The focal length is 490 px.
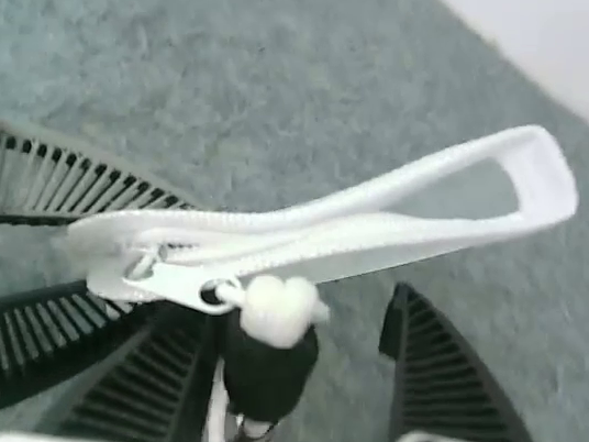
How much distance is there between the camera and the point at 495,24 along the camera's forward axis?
1.456 feet

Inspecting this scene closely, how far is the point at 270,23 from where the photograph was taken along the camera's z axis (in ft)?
1.27

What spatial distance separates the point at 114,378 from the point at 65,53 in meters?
0.30

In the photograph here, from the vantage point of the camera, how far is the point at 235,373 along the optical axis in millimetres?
113

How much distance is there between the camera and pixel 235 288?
11.5 cm

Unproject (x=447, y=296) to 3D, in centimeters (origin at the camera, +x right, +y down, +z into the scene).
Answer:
(10.7, 5.3, 35.3)

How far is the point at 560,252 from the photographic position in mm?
401

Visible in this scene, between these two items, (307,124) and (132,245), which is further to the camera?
(307,124)

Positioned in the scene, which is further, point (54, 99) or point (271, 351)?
point (54, 99)

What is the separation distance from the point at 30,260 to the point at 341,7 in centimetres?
30.8

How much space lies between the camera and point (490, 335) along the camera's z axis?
354mm

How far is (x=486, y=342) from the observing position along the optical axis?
35.0cm

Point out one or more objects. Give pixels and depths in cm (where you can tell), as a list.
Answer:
- pouch (384, 222)
- slider (158, 277): 12.1 cm

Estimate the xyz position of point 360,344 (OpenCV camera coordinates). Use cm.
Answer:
(4.3, 7.9, 32.2)

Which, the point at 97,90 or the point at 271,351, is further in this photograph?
the point at 97,90

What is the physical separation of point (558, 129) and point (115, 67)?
0.38 metres

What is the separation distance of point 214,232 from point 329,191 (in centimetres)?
23.2

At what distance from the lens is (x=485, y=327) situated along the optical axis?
355 millimetres
